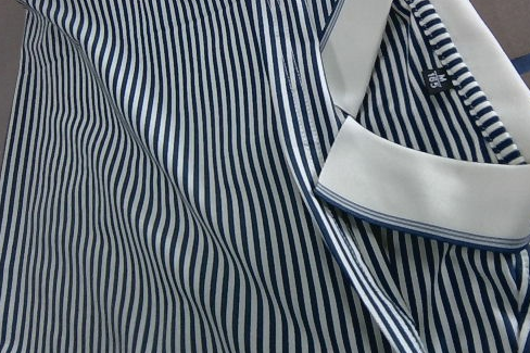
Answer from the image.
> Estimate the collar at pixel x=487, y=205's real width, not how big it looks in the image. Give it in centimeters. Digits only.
11.9
